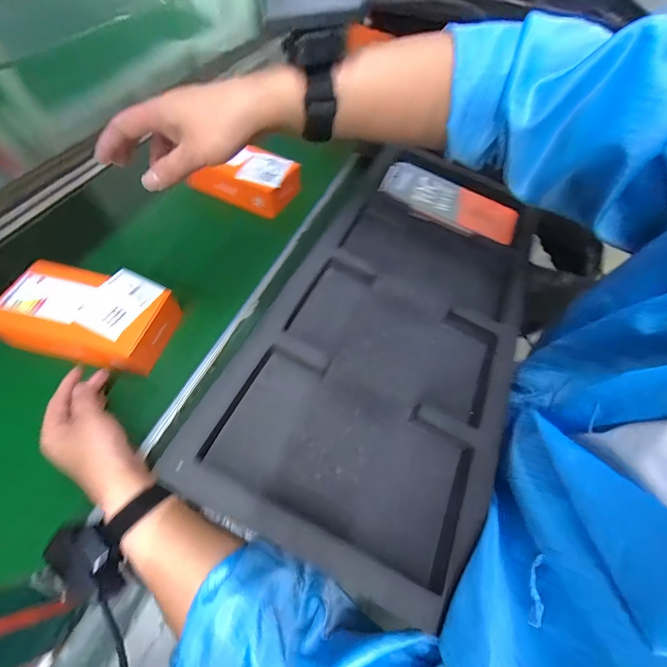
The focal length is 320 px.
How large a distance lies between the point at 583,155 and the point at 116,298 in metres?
0.49

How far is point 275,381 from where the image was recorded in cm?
26.8

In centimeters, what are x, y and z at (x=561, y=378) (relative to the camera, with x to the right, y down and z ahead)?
(18.5, 3.6, 25.8)

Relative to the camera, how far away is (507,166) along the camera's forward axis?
268mm

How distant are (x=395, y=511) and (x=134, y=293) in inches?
15.53

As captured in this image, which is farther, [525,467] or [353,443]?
[353,443]

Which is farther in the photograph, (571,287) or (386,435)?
(571,287)

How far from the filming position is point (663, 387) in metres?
0.17

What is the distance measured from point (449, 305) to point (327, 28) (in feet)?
0.84

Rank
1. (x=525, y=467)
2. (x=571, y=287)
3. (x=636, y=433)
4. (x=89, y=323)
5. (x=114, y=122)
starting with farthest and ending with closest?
(x=571, y=287)
(x=89, y=323)
(x=114, y=122)
(x=525, y=467)
(x=636, y=433)

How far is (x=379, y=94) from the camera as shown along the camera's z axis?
0.26 metres

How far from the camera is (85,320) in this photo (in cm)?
38.4

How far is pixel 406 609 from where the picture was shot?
194 mm

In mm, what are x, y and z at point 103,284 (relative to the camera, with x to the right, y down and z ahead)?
(-298, -63, 413)

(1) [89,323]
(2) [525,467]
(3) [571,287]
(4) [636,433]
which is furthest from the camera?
(3) [571,287]

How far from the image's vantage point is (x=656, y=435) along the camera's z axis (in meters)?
0.17

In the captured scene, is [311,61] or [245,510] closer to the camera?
[245,510]

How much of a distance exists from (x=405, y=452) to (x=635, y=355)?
170mm

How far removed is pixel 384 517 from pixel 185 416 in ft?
0.86

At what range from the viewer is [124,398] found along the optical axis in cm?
62.7

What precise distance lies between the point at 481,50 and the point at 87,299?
0.48 m

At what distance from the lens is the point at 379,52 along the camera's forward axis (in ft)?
0.80

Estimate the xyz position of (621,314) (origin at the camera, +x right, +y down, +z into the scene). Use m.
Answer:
(0.196, -0.013, 0.216)
